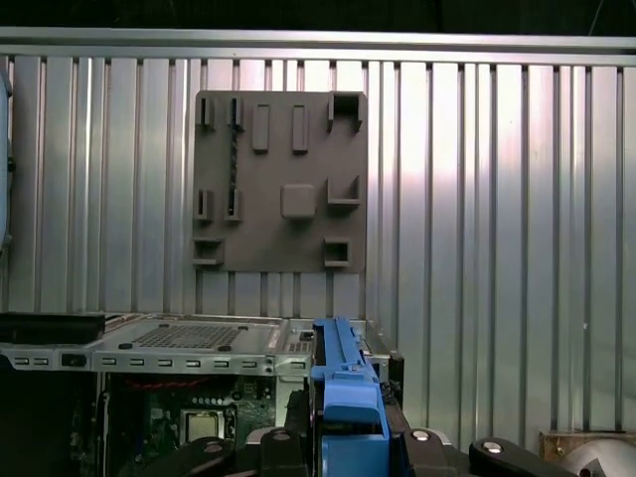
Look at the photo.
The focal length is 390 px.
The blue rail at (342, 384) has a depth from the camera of 5 inches.
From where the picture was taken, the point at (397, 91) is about 19 inches away.
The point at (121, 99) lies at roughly 19 inches from the camera.
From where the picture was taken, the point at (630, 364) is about 19 inches away.
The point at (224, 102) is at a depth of 18 inches.
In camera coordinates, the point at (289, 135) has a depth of 18 inches.
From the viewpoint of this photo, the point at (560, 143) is 19 inches away.
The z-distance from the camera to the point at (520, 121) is 19 inches.
